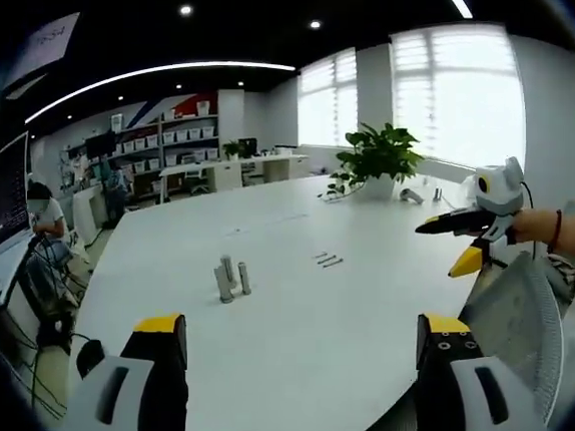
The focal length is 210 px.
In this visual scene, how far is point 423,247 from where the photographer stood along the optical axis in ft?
1.624

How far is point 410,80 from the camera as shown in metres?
2.018

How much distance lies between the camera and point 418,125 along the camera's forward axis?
83.98 inches

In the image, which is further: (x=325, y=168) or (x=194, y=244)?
(x=325, y=168)

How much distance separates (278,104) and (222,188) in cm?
332.7

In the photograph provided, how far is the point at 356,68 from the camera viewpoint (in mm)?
2672

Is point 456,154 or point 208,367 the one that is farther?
point 456,154

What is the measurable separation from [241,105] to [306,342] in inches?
243.56

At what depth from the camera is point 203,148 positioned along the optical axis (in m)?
5.025

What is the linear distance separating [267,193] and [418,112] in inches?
91.95

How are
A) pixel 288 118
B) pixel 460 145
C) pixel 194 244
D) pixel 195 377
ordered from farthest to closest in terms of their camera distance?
pixel 288 118 → pixel 460 145 → pixel 194 244 → pixel 195 377

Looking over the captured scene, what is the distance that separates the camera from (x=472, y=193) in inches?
39.10

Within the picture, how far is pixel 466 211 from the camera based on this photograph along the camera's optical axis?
25.3cm

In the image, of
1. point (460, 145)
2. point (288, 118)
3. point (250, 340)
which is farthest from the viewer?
point (288, 118)

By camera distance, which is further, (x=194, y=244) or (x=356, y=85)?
(x=356, y=85)

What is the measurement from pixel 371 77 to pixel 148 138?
16.251 ft

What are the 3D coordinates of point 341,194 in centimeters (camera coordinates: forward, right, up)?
(101.9, 26.3, 10.2)

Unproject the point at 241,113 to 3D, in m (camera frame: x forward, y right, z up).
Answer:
(5.380, -1.292, 2.853)

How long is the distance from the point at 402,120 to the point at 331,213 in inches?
95.27

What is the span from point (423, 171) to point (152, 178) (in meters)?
5.539

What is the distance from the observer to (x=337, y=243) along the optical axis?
1.799ft

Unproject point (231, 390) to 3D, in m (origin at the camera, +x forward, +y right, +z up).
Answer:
(0.187, -0.071, -0.211)

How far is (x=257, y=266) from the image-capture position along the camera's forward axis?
46.1cm
